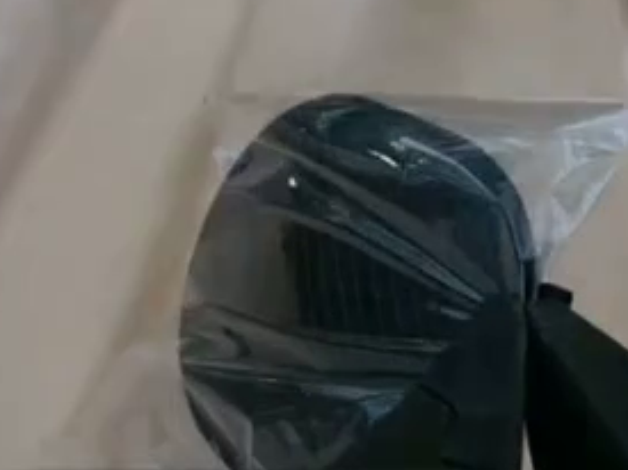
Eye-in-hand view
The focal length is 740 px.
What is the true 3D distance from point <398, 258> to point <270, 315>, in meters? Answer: It comes to 0.027 meters.
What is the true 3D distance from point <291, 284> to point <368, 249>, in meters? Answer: It comes to 0.016 meters.
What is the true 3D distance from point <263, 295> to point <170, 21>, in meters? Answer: It comes to 0.178 meters.
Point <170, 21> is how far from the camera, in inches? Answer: 11.3 inches.
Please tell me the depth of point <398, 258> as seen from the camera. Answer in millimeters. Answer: I'd say 130 millimeters.
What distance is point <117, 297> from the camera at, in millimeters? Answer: 208 millimeters.
